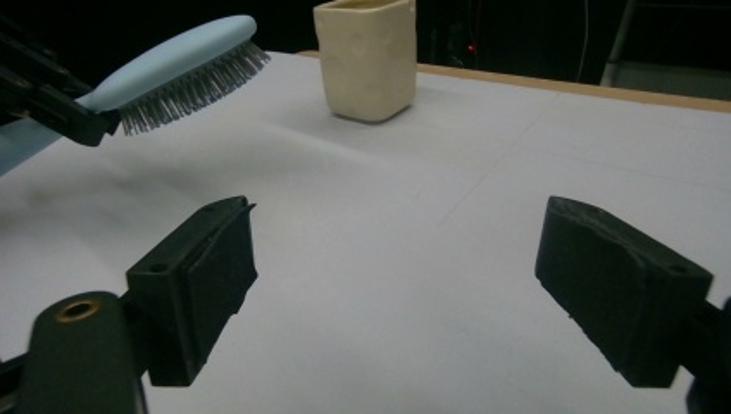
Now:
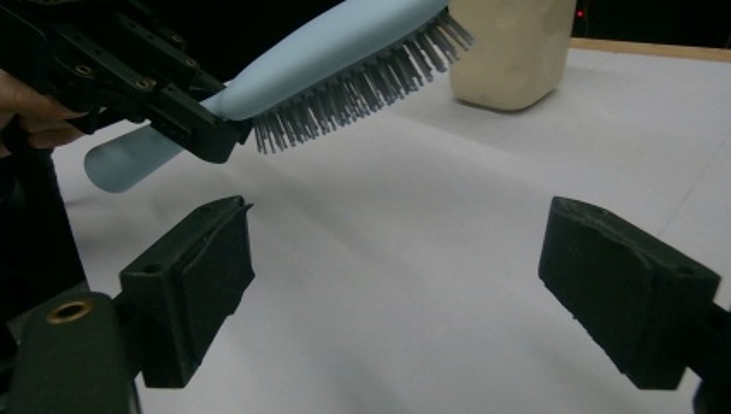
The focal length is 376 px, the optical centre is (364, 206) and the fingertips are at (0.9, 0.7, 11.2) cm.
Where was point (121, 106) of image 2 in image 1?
[3, 99]
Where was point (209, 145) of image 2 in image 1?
[84, 130]
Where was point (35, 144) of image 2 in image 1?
out of view
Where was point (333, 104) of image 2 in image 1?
[180, 99]
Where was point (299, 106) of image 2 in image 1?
[154, 100]
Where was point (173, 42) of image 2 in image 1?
[44, 54]
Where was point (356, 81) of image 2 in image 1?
[193, 84]
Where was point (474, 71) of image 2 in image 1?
[341, 89]
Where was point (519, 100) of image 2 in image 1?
[378, 113]
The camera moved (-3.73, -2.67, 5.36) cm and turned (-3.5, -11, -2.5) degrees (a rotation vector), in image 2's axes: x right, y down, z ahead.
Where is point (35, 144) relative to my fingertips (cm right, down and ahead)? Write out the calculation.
Match in image 1: out of view, so can't triangulate
Estimated depth ≈ 19.0 cm
Right of the camera ≈ -16.8 cm
Down from the camera ≈ -3.2 cm
Offset = (right, down, depth) − fingertips = (-16.8, -3.2, 19.0) − (0.9, 0.7, 11.2) = (-17.7, -3.9, 7.8) cm
Between the fingers? no
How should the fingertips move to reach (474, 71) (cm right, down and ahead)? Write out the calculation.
Match in image 1: (341, 89)
Lens distortion: small
Corrected for the turn = (341, 89) rotated by (3.5, 11, 2.5) degrees = (420, 63)
Shift in x = 420 − 474 = -54 px
Pixels from centre = 420 − 364 = 56 px
Depth = (focal length × move right − pixels from centre × move ahead) / shift = (376 × (-3.73) − 56 × 5.36) / (-54) = (-1402.48 − 300.16) / (-54) = -1702.64 / (-54) = 31.5 cm
Right of the camera = (x − centre x) × depth / focal length = (474 − 364) × 31.5 / 376 = 9.2 cm
Down from the camera = (y − centre y) × depth / focal length = (71 − 206) × 31.5 / 376 = -11.3 cm
Offset = (right, down, depth) − fingertips = (9.2, -11.3, 31.5) − (0.9, 0.7, 11.2) = (8.3, -12.0, 20.3) cm
Between the fingers? no
